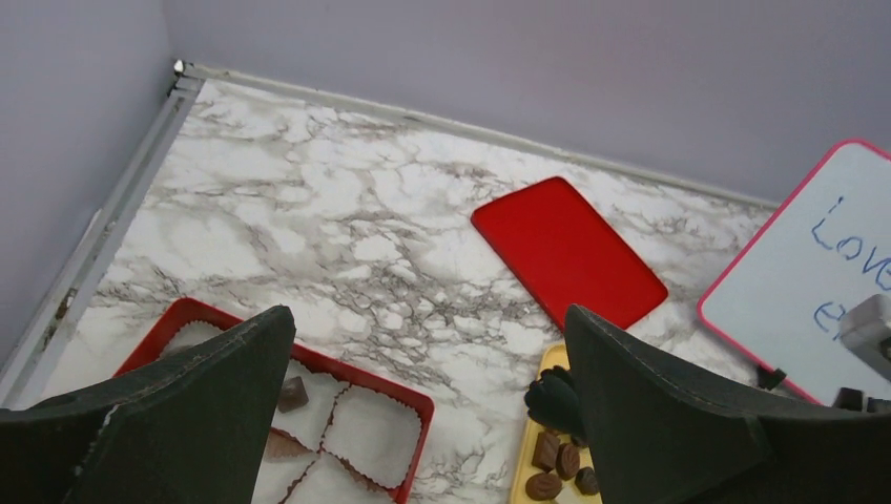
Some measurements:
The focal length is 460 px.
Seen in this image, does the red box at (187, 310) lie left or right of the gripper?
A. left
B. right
A
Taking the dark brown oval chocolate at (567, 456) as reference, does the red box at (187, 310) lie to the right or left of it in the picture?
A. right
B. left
B
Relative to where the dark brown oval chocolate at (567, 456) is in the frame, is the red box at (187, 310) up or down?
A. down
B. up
B
